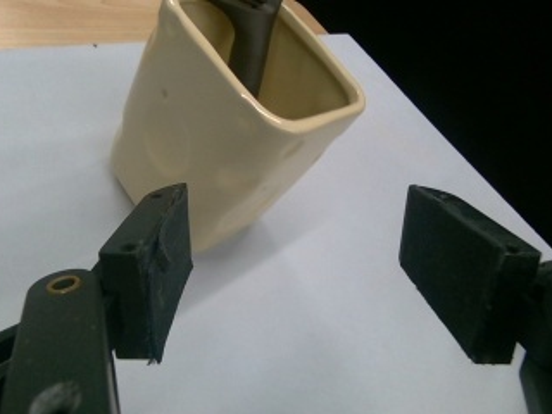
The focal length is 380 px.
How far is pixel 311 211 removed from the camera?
291 millimetres

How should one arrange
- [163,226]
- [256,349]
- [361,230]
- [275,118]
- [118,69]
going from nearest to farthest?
[163,226] < [275,118] < [256,349] < [118,69] < [361,230]

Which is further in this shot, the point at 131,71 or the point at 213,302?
the point at 131,71

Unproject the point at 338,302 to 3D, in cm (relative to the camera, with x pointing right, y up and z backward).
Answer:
(4.2, -6.5, -25.4)

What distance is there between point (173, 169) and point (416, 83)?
3.641 feet

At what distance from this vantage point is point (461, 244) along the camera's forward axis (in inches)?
3.36

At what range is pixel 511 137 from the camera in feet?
3.21

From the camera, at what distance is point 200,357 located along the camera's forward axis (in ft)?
0.61

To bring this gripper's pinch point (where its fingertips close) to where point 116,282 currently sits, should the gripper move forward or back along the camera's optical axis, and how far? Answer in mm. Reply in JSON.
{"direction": "back", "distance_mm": 43}

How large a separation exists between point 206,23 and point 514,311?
166mm

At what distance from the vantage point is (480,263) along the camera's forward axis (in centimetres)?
7.9

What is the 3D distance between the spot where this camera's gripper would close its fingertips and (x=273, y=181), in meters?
0.06

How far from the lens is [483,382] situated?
11.31 inches

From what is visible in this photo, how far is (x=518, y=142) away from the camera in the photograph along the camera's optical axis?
3.177ft

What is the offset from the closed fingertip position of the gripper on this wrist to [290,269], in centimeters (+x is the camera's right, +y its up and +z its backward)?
(0.5, -3.4, -13.4)

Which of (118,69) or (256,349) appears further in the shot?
(118,69)

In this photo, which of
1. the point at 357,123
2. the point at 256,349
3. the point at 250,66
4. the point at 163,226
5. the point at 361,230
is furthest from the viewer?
the point at 357,123

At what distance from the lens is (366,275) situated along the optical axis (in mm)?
284

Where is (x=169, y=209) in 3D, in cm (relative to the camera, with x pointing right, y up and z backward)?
(-2.6, -0.1, -9.0)

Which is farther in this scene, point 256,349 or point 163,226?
point 256,349

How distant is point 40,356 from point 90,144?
0.636 feet

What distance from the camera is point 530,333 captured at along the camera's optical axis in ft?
0.24

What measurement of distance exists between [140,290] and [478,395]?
0.29 metres

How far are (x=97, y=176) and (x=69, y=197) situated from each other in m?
0.02

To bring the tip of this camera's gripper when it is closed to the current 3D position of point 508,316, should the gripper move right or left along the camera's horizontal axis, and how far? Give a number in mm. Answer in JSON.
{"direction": "right", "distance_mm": 42}

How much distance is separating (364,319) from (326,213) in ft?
0.28

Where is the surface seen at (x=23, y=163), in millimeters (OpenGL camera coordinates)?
(-134, 23, -191)
